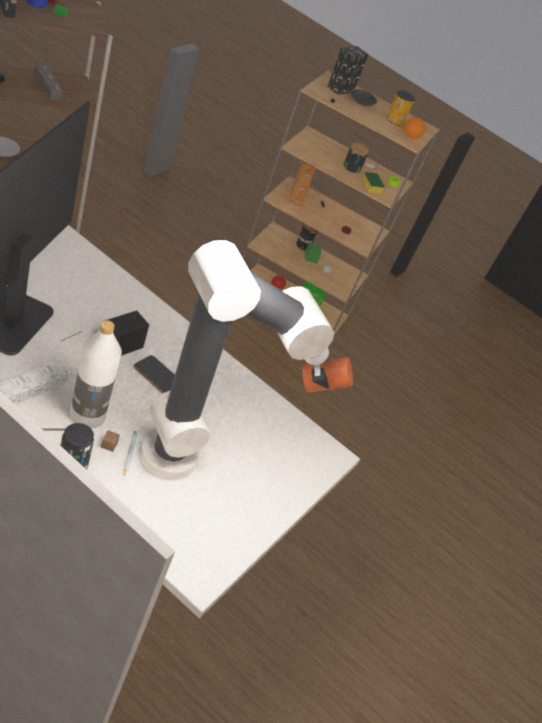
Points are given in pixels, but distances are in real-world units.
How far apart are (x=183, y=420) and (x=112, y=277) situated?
2.367 feet

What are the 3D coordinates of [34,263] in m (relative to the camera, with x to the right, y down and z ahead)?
(-0.675, -0.281, 2.398)

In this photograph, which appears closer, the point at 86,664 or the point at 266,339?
the point at 86,664

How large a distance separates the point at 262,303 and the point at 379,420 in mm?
1943

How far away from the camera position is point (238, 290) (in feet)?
5.292

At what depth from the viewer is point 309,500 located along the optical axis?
209.1 cm

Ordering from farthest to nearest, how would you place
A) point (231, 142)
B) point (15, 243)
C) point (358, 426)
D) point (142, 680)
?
point (231, 142) → point (358, 426) → point (142, 680) → point (15, 243)

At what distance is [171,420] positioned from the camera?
191.2cm

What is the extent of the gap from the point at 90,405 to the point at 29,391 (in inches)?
6.69

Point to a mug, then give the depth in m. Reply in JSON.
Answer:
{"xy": [333, 373], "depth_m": 2.031}

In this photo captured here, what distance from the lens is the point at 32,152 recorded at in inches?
74.29

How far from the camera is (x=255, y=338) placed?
12.049 feet

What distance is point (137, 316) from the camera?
223.2 centimetres

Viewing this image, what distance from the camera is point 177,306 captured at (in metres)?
3.670

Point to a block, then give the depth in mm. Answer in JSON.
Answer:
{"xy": [130, 331], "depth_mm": 2189}

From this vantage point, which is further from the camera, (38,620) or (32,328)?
(32,328)

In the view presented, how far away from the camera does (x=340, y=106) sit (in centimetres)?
317.2

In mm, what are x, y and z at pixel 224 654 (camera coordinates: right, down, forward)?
(-144, 912, 2610)

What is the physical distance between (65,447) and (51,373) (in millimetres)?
279
